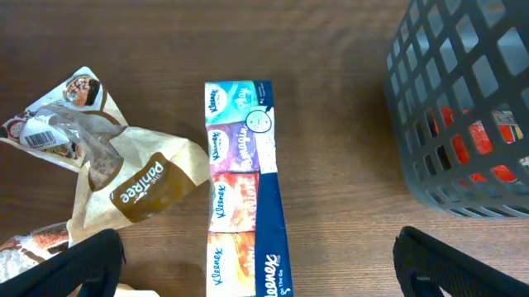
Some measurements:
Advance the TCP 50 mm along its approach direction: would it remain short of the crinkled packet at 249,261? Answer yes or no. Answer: yes
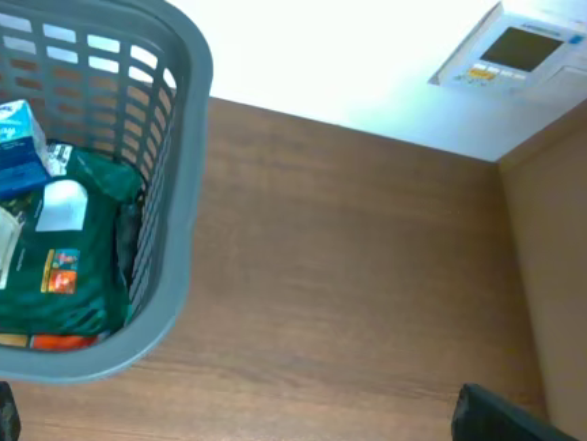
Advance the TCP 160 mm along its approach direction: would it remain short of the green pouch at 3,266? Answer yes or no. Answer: yes
